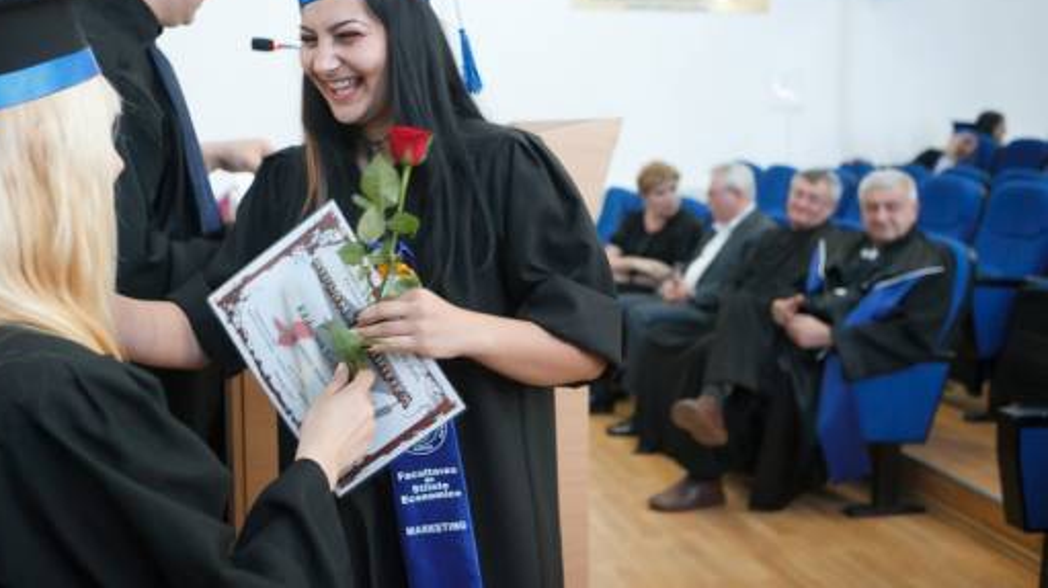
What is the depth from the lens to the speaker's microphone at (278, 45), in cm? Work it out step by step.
Opposite edges: (250, 43), (300, 45)
Physical size across the line of sight ≈ 9.3 cm
Apparent size = √((300 − 250)² + (45 − 43)²) = 50 px
Focal length ≈ 1070 px
Depth = focal length × physical size ÷ apparent size = 1070 × 9.3 ÷ 50 = 199.0 cm
